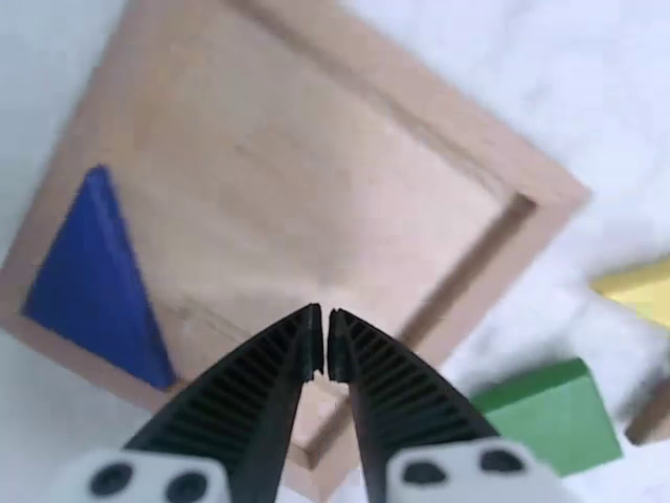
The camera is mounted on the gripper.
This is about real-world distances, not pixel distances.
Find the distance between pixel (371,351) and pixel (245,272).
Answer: A string stretched from pixel (371,351) to pixel (245,272) would measure 0.053 m.
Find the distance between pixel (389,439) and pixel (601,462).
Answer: A string stretched from pixel (389,439) to pixel (601,462) would measure 0.105 m.
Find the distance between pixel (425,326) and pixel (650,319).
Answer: A string stretched from pixel (425,326) to pixel (650,319) would measure 0.063 m.
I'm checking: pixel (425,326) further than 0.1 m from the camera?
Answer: yes
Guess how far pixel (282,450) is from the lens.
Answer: The camera sees pixel (282,450) at a depth of 0.105 m.
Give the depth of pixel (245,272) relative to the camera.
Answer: In this image, the depth of pixel (245,272) is roughly 0.144 m.
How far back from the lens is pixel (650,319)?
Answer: The photo places pixel (650,319) at a depth of 0.137 m.
